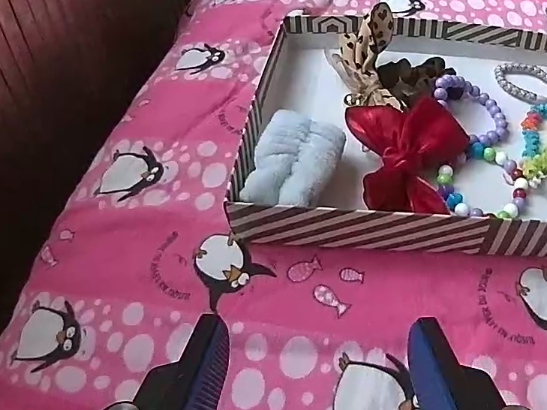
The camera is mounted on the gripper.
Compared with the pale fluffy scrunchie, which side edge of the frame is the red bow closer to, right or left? right
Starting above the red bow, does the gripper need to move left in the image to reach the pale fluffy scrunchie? yes
